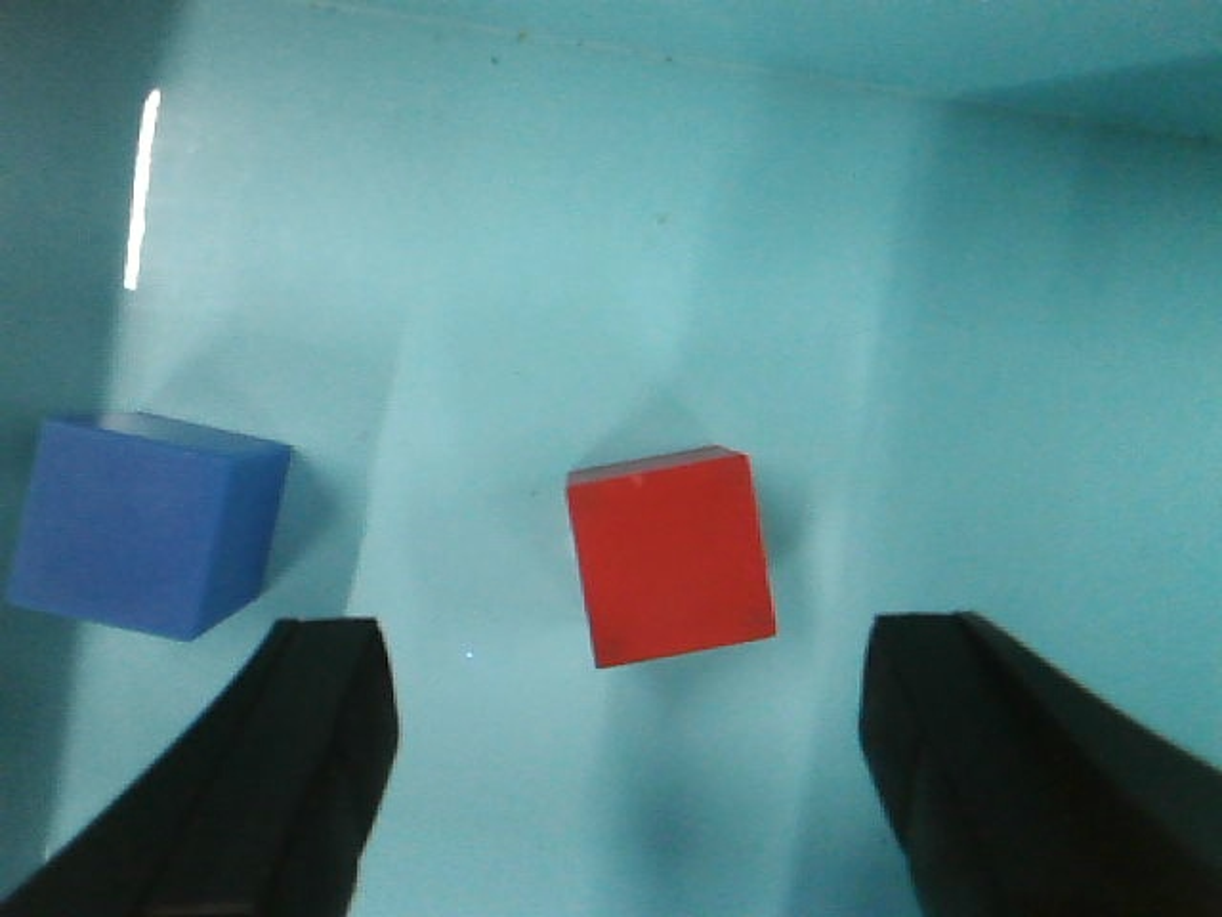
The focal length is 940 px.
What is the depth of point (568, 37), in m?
0.210
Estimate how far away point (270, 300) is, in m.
0.211
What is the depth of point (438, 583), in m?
0.213
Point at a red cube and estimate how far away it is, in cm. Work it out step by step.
Position in the image: (669, 554)
Edges: (580, 571), (762, 538)
Size in pixels = √((762 - 580)² + (571 - 538)²) = 185 px
Physical size ≈ 3.6 cm
Distance = focal length · physical size / size in pixels = 940 · 3.6 / 185 = 18.3 cm
